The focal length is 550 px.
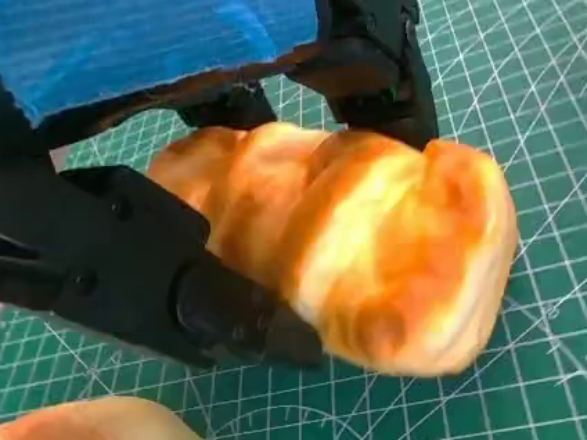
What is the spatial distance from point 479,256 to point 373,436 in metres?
0.059

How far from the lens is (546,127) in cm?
17.2

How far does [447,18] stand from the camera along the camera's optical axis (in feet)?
0.752

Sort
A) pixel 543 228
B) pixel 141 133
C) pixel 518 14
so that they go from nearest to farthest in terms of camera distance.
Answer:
pixel 543 228 → pixel 518 14 → pixel 141 133

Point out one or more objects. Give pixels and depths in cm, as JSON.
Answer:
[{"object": "golden bread roll", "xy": [346, 242], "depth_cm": 12.3}]

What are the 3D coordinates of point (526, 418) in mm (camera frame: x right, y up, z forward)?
(56, -47, 127)

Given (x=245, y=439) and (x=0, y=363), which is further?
(x=0, y=363)

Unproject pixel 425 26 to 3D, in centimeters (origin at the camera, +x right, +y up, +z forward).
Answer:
(5.8, 8.5, 23.2)

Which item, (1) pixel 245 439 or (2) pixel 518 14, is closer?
(1) pixel 245 439

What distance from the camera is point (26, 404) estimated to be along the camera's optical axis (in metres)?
0.203

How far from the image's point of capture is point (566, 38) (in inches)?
7.57

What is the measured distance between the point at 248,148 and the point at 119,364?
0.102 m

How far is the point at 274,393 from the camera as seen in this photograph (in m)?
0.161

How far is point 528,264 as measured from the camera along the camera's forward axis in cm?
14.9

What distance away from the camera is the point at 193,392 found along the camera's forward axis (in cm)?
17.5

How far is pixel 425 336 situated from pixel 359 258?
0.075 feet

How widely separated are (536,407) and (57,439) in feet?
0.371

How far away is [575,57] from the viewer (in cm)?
18.5
